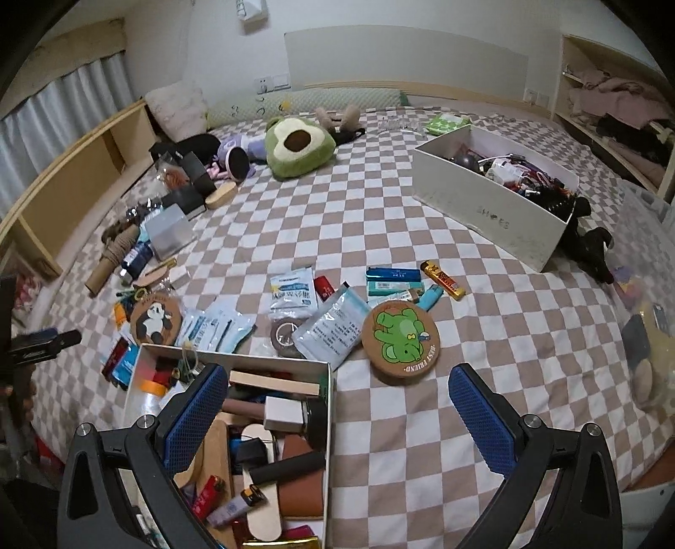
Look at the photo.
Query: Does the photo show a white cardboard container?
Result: Yes
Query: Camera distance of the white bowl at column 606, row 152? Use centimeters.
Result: I can't find the white bowl in this picture.
